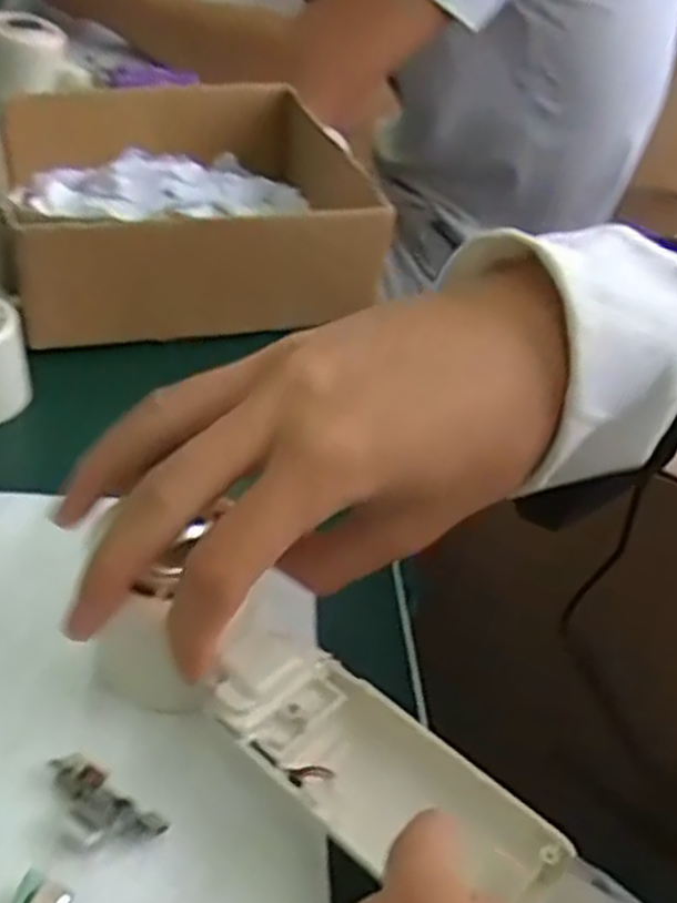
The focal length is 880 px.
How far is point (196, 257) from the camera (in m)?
0.521
